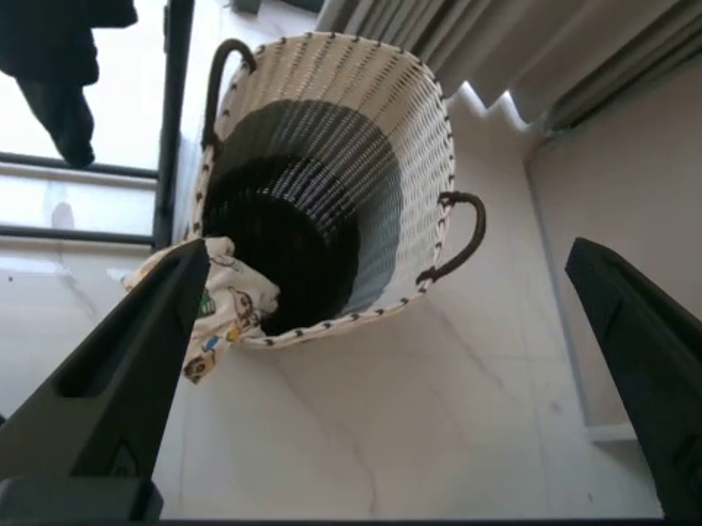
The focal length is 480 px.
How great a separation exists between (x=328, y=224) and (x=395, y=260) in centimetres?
34.8

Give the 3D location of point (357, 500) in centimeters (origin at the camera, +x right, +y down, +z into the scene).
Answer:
(1.7, 59.3, 116.5)

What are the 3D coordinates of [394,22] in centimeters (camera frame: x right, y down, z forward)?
(12.8, -71.1, 138.1)

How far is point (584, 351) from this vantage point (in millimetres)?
1592

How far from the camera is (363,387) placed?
1279mm

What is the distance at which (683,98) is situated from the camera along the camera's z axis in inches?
55.81

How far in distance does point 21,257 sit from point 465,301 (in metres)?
1.22

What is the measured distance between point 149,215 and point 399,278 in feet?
2.24

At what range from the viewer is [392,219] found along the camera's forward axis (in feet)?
3.58

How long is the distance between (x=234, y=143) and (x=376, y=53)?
348mm

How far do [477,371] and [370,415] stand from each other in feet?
1.28

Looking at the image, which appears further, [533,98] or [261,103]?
[533,98]

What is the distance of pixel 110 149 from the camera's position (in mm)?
1210

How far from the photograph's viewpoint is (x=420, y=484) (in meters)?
1.25

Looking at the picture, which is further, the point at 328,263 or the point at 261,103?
the point at 328,263

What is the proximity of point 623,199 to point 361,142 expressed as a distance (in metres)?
0.95

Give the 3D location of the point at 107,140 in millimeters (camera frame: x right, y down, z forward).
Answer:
(-633, -318, 1213)

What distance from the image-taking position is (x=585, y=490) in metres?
1.45

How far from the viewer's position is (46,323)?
40.66 inches

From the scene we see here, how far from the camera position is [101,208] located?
1.16 meters

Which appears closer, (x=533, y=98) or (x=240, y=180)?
(x=240, y=180)
